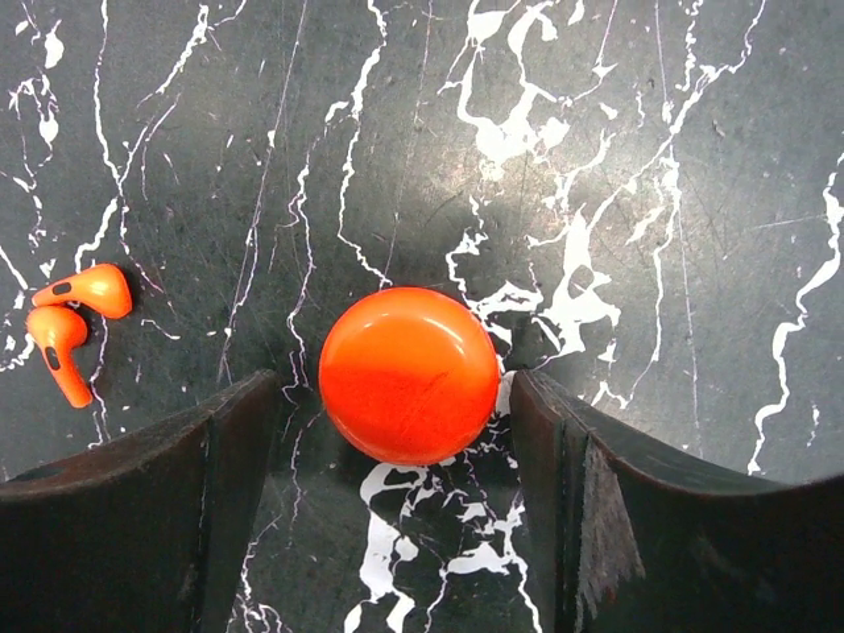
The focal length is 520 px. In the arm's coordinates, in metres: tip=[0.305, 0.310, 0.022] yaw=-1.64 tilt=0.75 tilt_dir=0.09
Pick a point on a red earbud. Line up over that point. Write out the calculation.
Red earbud: at (57, 329)
Spot straight below the gripper: (394, 379)
Offset right in the picture ≈ -0.100 m
Offset up in the picture ≈ 0.013 m
Picture right, in the arm's axes = (cos(yaw), sin(yaw)) = (cos(-1.64), sin(-1.64)) = (-0.069, -0.998)
Picture up, in the arm's axes = (-sin(yaw), cos(yaw)) = (0.998, -0.069)
Move = offset right × picture right + offset up × picture up = -0.100 × (-0.069, -0.998) + 0.013 × (0.998, -0.069) = (0.020, 0.099) m
Goal = tip + move = (0.305, 0.310) + (0.020, 0.099) = (0.325, 0.409) m
Length of the move = √(0.020² + 0.099²) = 0.101 m
Lined up before the move (within 0.02 m)? 0.101 ≥ 0.02, so no
